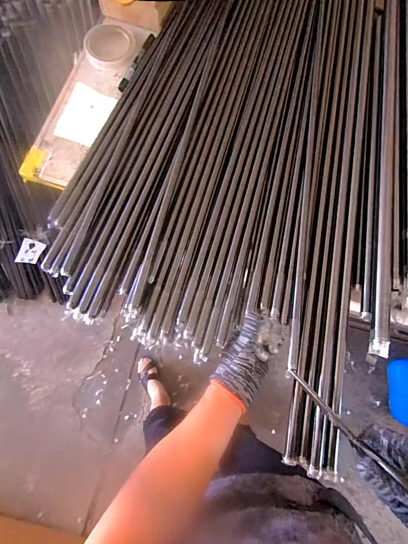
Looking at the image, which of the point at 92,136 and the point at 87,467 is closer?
the point at 92,136

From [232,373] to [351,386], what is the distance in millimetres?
1106

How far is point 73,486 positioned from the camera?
1060mm

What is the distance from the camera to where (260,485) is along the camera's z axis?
342 mm

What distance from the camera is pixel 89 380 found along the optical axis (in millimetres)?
1151

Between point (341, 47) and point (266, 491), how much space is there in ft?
2.497

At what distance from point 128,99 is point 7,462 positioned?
4.504 feet

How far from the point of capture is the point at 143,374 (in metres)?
1.136

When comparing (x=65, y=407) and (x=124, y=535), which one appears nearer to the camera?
(x=124, y=535)

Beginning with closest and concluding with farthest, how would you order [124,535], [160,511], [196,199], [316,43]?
1. [124,535]
2. [160,511]
3. [196,199]
4. [316,43]

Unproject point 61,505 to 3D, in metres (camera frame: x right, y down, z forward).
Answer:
(-0.539, 0.885, 1.038)

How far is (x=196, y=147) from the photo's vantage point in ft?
1.570

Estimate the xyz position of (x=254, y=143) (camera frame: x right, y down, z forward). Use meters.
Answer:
(0.089, -0.229, 0.488)

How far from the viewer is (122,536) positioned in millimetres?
254

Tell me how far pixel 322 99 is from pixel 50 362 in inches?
51.46

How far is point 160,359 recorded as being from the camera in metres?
1.186

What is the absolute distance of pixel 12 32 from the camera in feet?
2.121

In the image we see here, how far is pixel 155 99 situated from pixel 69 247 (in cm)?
31.5

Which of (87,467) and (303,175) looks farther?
(87,467)

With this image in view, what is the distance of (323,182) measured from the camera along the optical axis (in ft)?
1.595

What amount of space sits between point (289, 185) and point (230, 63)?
10.71 inches

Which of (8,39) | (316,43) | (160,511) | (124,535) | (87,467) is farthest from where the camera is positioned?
(87,467)

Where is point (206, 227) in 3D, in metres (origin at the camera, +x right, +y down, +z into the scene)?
(0.005, -0.073, 0.448)
